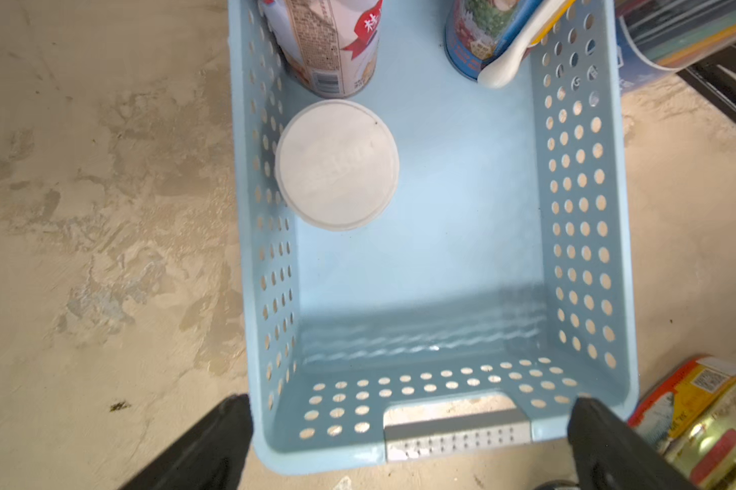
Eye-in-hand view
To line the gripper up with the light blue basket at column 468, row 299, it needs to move four centimetres right.
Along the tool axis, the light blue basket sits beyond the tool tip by fifteen centimetres.
